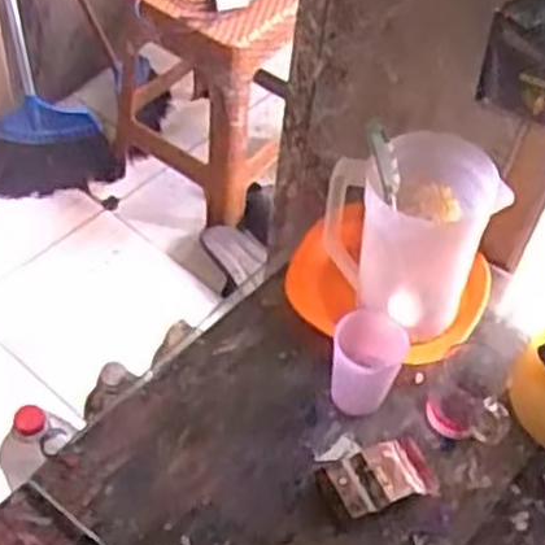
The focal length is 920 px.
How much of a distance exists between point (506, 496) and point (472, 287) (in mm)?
280

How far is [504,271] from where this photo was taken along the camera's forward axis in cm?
118.9

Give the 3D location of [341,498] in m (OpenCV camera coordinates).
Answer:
(0.071, 0.234, 0.946)

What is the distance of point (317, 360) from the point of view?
1.078 metres

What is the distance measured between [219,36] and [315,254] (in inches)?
34.65

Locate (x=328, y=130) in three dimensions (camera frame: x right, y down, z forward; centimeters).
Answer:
(7.7, -19.5, 127.5)

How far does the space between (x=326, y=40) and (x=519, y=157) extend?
0.291m

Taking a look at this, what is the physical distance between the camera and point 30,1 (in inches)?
93.65

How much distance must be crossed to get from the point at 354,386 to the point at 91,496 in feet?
1.012

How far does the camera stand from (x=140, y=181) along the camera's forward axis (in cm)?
229.4

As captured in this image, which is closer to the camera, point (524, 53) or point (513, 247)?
point (524, 53)

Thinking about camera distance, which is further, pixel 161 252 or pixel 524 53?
pixel 161 252

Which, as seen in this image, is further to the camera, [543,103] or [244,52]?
[244,52]

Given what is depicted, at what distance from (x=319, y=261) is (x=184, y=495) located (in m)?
0.339

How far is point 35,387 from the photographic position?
1.952m

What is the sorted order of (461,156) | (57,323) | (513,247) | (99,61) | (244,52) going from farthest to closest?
1. (99,61)
2. (57,323)
3. (244,52)
4. (513,247)
5. (461,156)

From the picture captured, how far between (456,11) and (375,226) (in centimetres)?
24.6

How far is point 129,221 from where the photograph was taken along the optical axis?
2.231 metres

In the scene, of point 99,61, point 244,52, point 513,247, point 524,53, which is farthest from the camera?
point 99,61

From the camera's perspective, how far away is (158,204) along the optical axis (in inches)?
89.48

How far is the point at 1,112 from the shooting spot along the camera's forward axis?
7.440ft

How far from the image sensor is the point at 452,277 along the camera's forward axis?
1020mm

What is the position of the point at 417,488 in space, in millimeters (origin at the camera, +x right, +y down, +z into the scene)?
(153, 229, 978)
